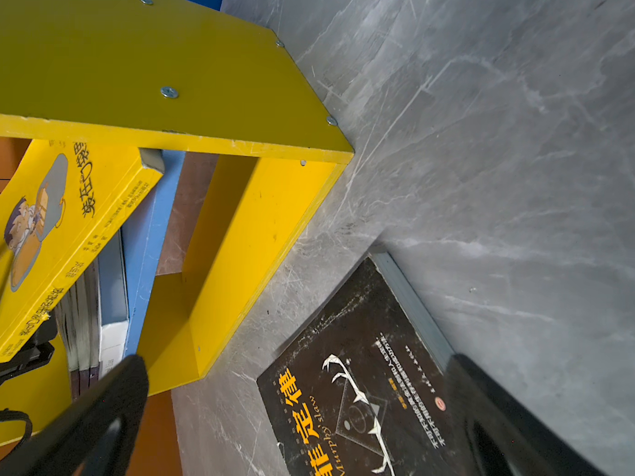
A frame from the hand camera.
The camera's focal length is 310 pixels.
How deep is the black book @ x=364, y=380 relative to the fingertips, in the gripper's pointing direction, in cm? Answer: 8 cm
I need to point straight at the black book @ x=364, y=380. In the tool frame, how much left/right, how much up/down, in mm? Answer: 53 mm to the right, then 125 mm down
